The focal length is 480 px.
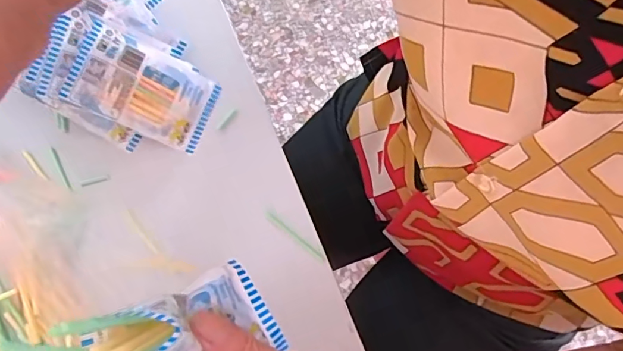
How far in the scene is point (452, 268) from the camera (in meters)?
0.431

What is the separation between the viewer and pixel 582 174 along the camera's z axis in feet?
0.714

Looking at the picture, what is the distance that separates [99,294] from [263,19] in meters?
0.999

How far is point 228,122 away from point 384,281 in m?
0.273

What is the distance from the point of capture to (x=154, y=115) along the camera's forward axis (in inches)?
15.39

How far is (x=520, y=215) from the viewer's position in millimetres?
256

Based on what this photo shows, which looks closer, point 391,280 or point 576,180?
point 576,180

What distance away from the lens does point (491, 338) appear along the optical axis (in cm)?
47.9

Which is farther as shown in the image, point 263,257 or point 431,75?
point 263,257

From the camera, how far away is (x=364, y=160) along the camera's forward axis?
0.478 meters

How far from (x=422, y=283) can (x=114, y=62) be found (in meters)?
0.377

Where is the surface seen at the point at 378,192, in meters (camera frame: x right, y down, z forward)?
(0.065, 0.017, 0.460)

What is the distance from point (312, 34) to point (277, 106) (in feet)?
0.719

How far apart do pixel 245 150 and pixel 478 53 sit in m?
0.219

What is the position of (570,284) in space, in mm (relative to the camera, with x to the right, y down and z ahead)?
(141, 59, 247)

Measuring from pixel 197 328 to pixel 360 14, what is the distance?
1.134 metres

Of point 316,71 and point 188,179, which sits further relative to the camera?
point 316,71

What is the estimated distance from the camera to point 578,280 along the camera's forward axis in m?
0.241

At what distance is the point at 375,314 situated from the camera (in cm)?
52.8

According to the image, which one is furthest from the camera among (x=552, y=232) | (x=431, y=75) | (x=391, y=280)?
(x=391, y=280)

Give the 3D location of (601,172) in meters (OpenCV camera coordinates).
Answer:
(0.134, -0.002, 0.211)

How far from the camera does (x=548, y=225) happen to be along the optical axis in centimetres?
24.3

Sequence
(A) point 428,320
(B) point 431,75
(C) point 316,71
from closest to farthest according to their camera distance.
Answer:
(B) point 431,75 → (A) point 428,320 → (C) point 316,71
